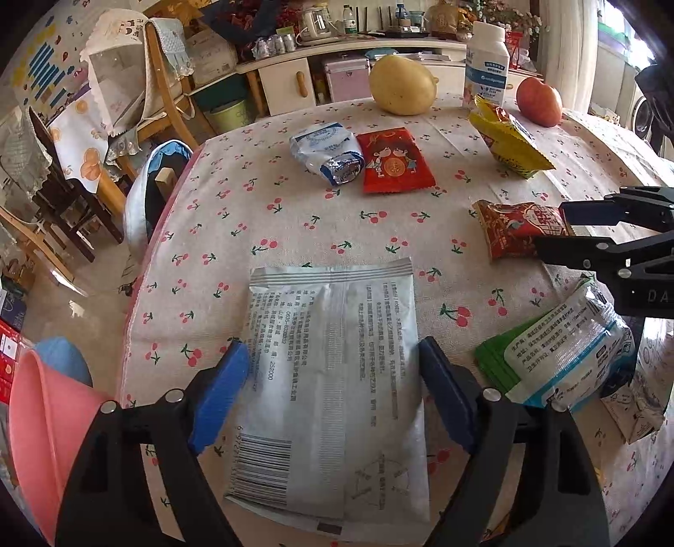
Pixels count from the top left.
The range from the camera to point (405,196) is 18.0 cm.
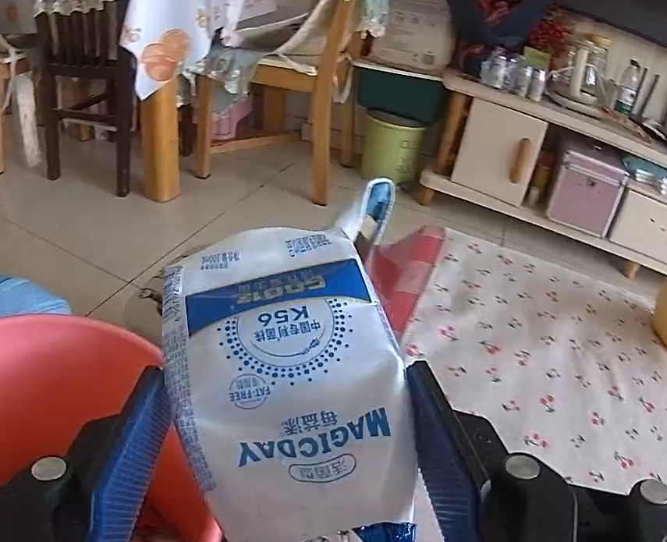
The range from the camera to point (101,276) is 107.3 cm.
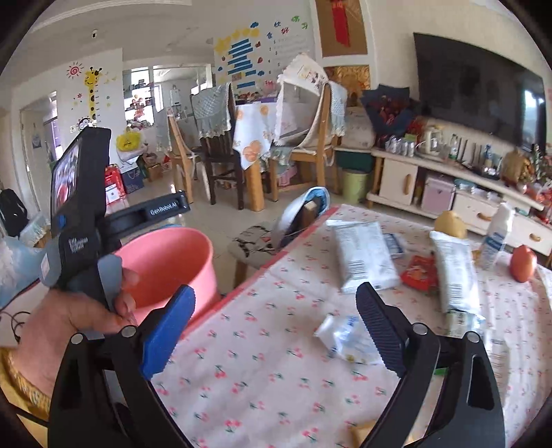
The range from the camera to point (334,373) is 18.3 cm.
